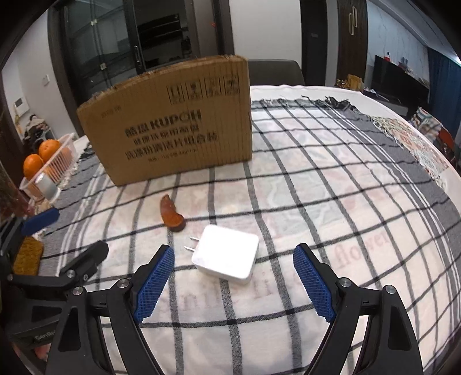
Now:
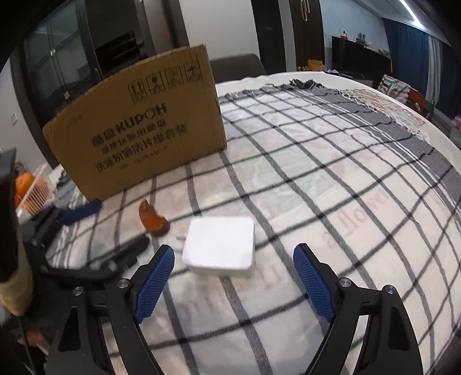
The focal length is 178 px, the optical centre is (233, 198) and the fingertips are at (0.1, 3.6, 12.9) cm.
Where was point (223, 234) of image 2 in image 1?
[231, 245]
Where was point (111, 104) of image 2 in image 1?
[148, 101]
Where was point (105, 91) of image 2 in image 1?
[144, 88]
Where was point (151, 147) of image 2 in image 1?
[181, 147]
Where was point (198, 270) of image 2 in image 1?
[202, 269]
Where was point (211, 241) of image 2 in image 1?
[219, 248]
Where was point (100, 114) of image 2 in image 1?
[137, 108]
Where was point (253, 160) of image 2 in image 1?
[273, 178]
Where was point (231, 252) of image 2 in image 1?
[234, 261]
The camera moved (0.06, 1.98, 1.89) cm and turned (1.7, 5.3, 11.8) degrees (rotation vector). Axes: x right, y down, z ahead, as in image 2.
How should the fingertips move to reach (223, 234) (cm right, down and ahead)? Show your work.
In image 1: (231, 245)
Lens distortion: small
With the camera's turn undone = (231, 245) rotated by (-1.7, -5.3, -11.8) degrees = (225, 252)
Shift in y = 252 - 234 = 18 px
Pixels from centre = 252 - 198 = 54 px
Depth = (focal length * move down - pixels from centre * move ahead) / shift = (178 * 1.98 - 54 * 1.89) / 18 = (352.44 - 102.06) / 18 = 250.38 / 18 = 13.9 cm
Right of the camera = (x - centre x) * depth / focal length = (223 - 233) * 13.9 / 178 = -0.8 cm
Down from the camera = (y - centre y) * depth / focal length = (234 - 198) * 13.9 / 178 = 2.8 cm
From the fingertips = (right, down, depth) - fingertips = (-0.8, 2.8, 13.9) - (0.1, 3.6, 12.9) = (-0.9, -0.8, 1.0) cm
Between the fingers? maybe
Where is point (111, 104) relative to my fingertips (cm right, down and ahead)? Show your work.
In image 1: (148, 101)
Lens distortion: too large to triangulate
Estimated depth ~ 14.1 cm
Right of the camera ~ -13.5 cm
Down from the camera ~ -10.3 cm
From the fingertips = (right, down, depth) - fingertips = (-13.5, -10.3, 14.1) - (0.1, 3.6, 12.9) = (-13.6, -13.9, 1.2) cm
Between the fingers? no
